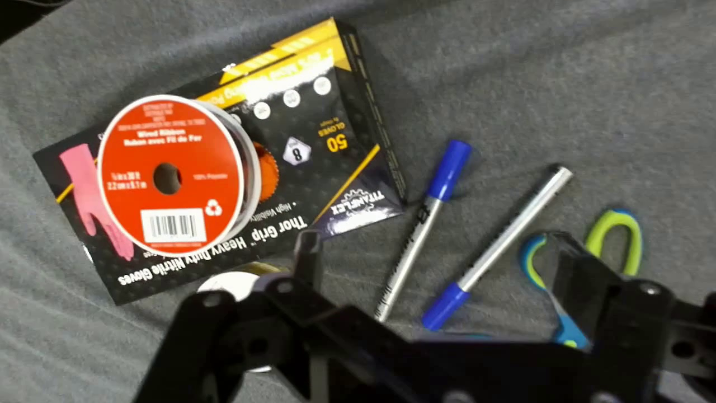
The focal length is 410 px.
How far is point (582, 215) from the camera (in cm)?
31.5
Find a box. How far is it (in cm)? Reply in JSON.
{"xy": [350, 168], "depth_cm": 27.2}
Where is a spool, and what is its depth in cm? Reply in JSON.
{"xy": [193, 151], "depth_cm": 24.7}
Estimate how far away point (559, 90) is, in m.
0.292
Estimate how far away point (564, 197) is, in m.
0.313
